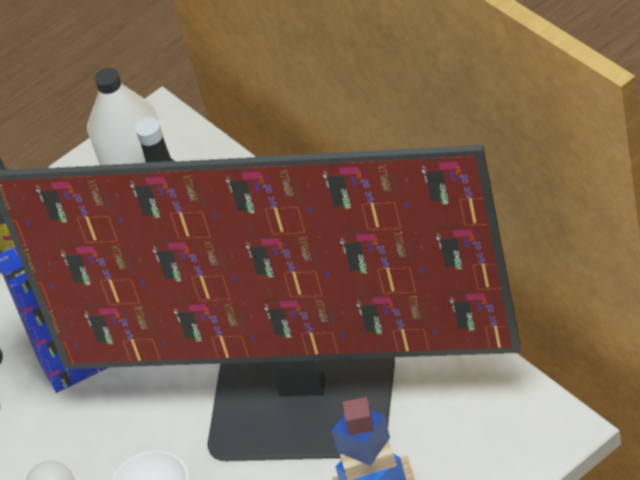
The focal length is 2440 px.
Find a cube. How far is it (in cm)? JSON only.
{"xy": [358, 416], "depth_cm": 269.5}
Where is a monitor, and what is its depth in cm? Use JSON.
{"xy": [269, 277], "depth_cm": 278.3}
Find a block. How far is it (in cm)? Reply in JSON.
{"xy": [362, 442], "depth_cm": 270.5}
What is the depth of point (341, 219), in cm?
269.7
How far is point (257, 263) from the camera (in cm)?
276.7
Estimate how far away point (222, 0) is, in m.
3.193
